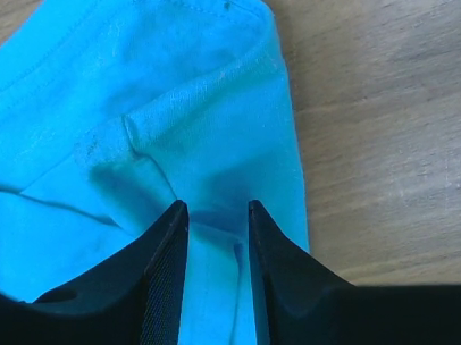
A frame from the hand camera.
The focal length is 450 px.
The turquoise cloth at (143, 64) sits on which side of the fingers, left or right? left
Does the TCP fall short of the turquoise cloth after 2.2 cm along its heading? Yes.
